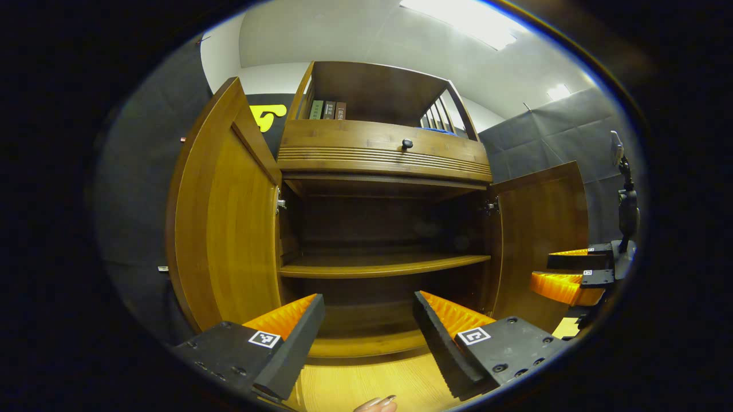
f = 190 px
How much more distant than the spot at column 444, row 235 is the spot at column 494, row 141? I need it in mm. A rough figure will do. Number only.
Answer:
391
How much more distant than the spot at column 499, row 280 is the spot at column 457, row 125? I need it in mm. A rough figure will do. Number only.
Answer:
919
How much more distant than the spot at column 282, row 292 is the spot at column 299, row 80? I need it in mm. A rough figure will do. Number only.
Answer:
707
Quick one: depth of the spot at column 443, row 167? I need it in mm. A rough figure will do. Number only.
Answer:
400
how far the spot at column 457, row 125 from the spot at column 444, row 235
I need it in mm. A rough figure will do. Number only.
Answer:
1230
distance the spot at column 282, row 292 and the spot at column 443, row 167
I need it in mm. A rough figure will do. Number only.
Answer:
475
